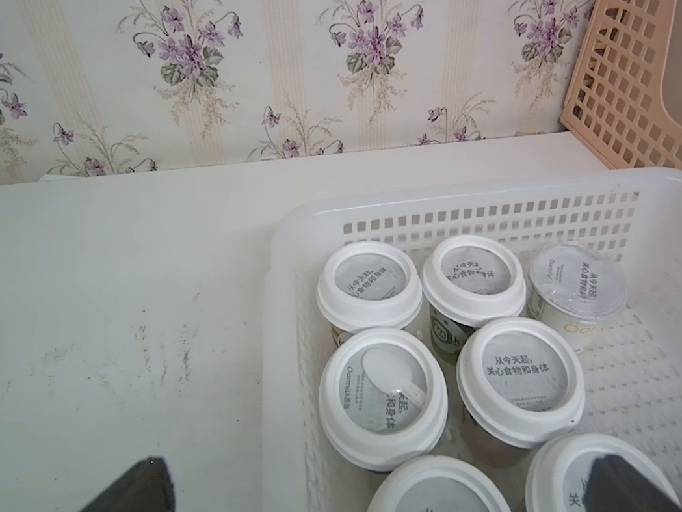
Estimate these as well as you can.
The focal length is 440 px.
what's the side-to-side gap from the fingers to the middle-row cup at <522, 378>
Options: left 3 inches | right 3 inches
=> right 3 inches
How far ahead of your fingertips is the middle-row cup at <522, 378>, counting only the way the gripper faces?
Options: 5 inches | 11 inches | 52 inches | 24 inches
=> 5 inches
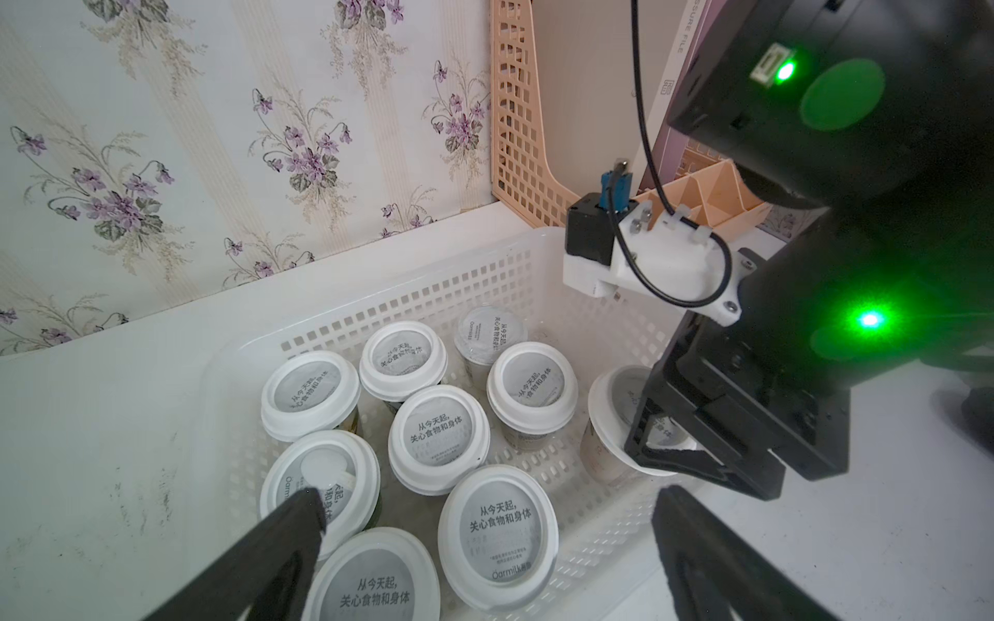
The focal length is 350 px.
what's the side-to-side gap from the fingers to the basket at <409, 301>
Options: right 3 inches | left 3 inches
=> left 3 inches
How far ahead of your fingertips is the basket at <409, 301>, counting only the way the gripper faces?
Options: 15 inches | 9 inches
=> 9 inches
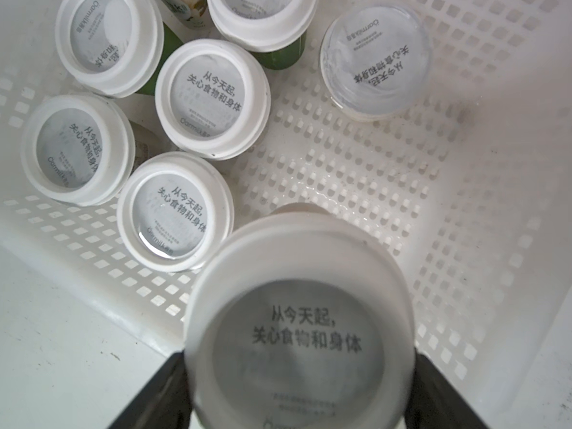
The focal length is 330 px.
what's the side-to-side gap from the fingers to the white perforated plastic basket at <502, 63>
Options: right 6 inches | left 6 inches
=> right 6 inches
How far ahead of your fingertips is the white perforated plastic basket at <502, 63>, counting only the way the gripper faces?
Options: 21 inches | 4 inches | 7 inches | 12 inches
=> 7 inches
